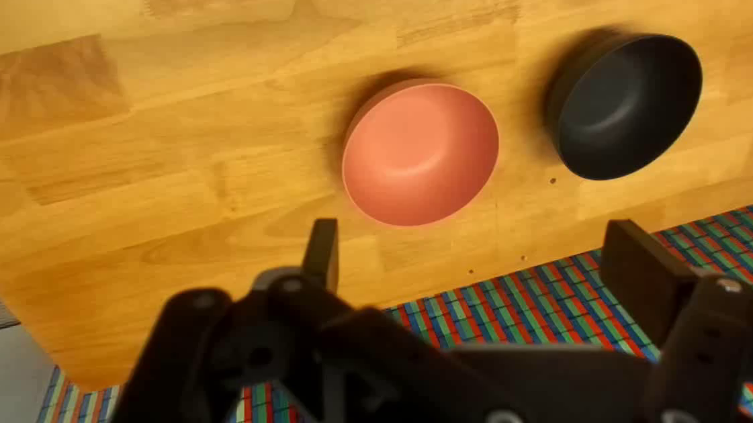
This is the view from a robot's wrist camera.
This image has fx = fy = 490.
In reality, the black bowl located at (x=625, y=92) is 17.7 cm wide.
Measured across, the pink bowl located at (x=421, y=138) comes to 16.6 cm.
The pink bowl located at (x=421, y=138) appears at a camera distance of 57.2 cm.
